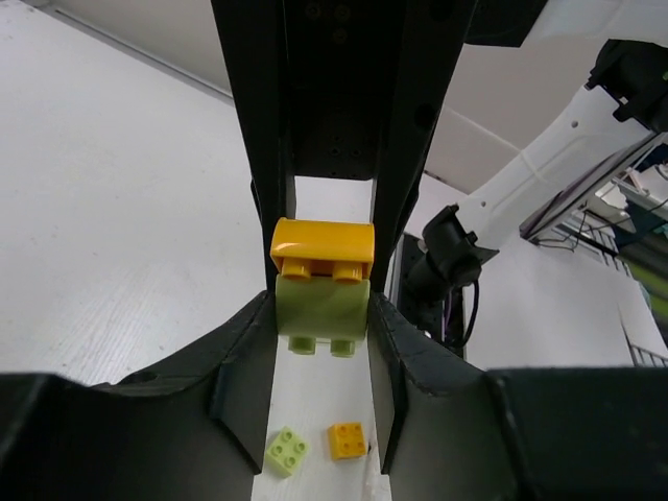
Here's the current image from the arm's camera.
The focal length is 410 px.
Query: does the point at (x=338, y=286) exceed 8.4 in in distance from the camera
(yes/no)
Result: No.
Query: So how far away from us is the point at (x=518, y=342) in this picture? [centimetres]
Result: About 63.0 cm.
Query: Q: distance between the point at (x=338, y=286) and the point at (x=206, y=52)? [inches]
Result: About 28.5 in.
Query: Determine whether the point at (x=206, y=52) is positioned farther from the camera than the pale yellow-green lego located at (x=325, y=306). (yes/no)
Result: Yes.
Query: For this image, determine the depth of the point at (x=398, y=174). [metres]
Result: About 0.146 m.
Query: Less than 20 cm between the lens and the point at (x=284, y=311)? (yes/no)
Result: Yes.
